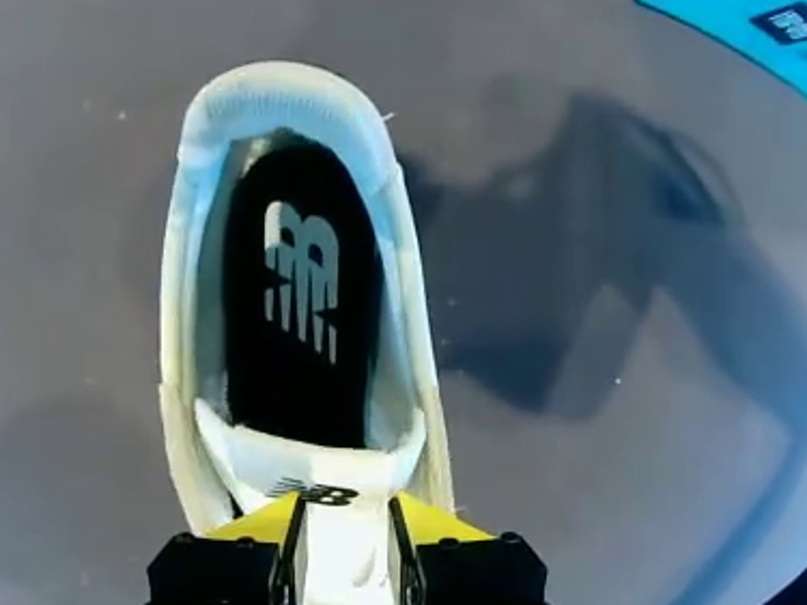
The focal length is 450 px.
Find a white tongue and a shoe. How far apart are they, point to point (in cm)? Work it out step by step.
White tongue: pixel (259, 461), depth ≈ 10.4 cm
Shoe: pixel (298, 349), depth ≈ 16.7 cm
Gap in the image plane ≈ 2.4 cm
Depth gap = 16.7 − 10.4 = 6.3 cm
Straight-line distance = √(gap in the image plane² + depth gap²) = √(2.4² + 6.3²) = 6.7 cm
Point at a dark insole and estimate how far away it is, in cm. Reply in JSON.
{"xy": [302, 261], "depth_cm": 16.1}
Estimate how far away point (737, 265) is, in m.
0.231
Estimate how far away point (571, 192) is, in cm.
20.9
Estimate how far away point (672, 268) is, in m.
0.224
